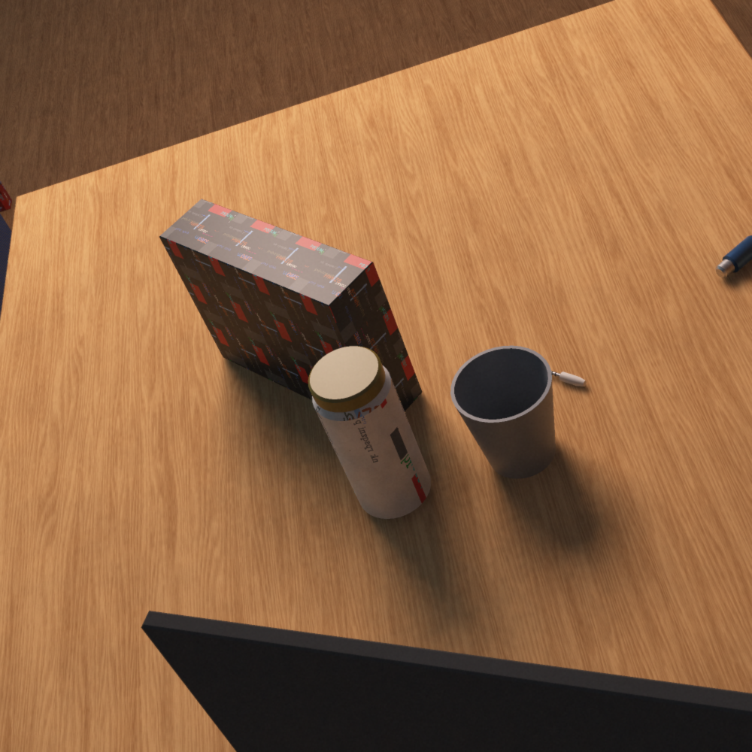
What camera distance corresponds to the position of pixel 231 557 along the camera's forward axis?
104.6cm

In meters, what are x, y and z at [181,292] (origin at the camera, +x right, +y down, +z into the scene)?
(-0.207, -0.089, 1.316)

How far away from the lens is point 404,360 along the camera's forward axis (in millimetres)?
1080

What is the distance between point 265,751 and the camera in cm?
56.2

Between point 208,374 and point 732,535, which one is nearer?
point 732,535

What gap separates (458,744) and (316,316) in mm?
561

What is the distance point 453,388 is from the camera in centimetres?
98.7

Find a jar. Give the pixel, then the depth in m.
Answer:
(369, 432), 0.944 m

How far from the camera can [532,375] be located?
1007 mm

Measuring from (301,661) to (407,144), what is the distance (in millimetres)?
983

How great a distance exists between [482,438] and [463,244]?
31.7 centimetres

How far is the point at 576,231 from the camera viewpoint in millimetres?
1206

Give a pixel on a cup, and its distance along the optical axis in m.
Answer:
(505, 395), 1.031 m

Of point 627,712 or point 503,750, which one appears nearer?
point 627,712

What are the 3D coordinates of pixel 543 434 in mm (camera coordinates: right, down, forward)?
(133, 46, 982)

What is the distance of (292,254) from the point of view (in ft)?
3.412

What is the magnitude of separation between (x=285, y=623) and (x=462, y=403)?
22.6 centimetres

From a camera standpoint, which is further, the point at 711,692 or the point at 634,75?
the point at 634,75

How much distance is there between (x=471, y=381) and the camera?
1.010m
